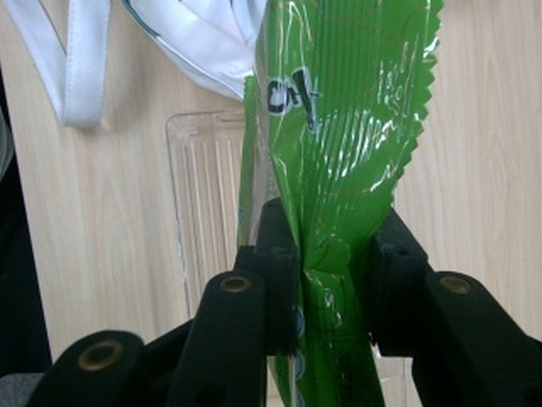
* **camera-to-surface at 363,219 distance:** 8 cm.
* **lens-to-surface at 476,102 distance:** 35 cm.
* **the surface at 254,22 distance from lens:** 30 cm.
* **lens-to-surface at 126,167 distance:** 32 cm.
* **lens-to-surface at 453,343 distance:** 6 cm.
